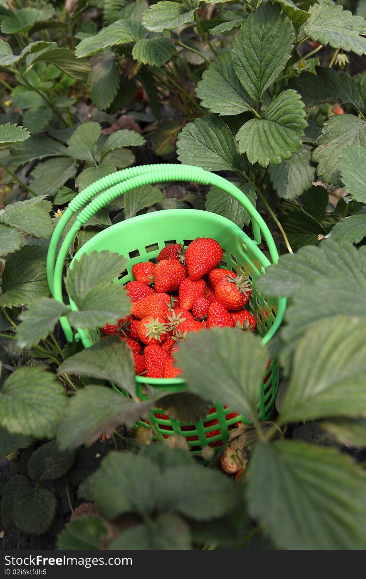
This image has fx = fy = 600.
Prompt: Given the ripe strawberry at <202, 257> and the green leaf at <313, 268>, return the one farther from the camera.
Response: The ripe strawberry.

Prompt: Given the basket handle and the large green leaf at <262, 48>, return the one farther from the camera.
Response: The large green leaf.

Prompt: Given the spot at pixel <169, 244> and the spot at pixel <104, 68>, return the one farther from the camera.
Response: The spot at pixel <104, 68>.

